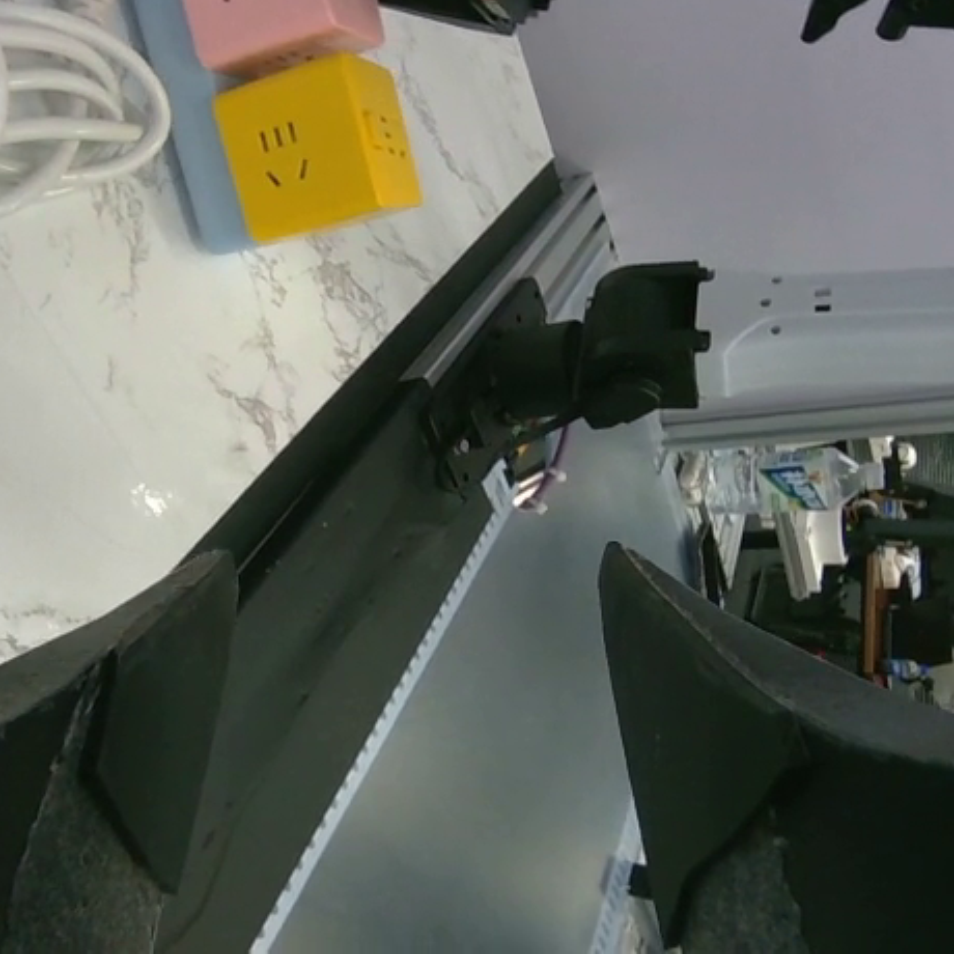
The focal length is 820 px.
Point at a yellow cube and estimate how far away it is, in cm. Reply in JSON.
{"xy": [316, 144], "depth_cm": 31.8}
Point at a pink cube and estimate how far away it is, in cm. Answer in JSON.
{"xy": [266, 15], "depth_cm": 30.3}
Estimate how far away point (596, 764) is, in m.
0.675
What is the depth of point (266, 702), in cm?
36.8
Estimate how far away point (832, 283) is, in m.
0.443
